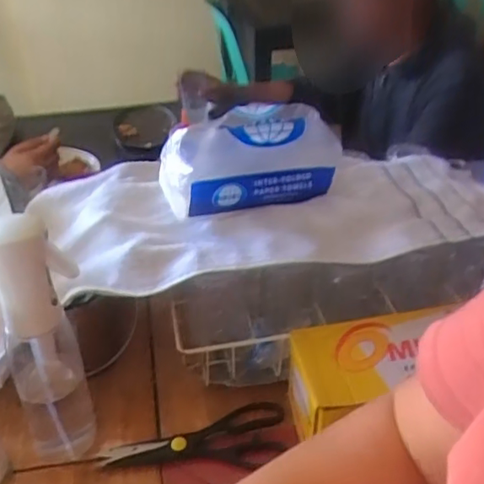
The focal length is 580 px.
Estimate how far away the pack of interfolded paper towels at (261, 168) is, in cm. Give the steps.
Opposite edges: (158, 173), (341, 145)
True size ≈ 22.6 cm
Apparent size = √((341 − 158)² + (173 − 145)²) = 185 px
Depth = focal length × true size / apparent size = 580 × 22.6 / 185 = 70.9 cm
